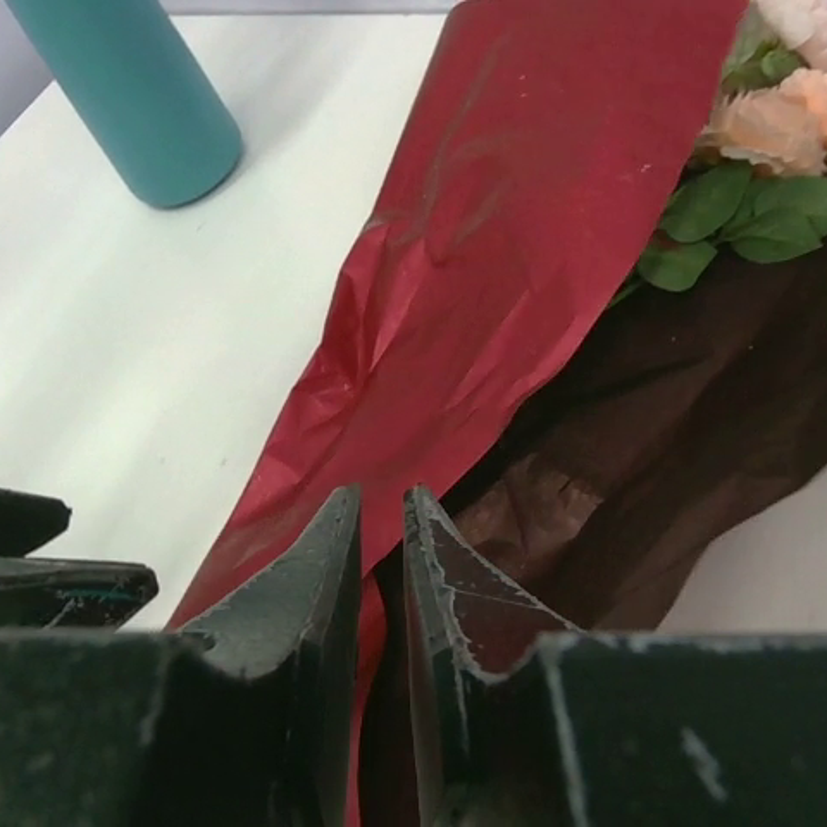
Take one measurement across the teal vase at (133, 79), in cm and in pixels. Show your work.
Physical size ~ 8.8 cm
Edge pixels: (80, 114), (185, 45)
Size in the image = sqrt((185 - 80)**2 + (114 - 45)**2) = 126 px
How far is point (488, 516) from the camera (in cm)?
35.6
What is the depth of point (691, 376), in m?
0.363
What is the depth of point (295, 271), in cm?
49.5
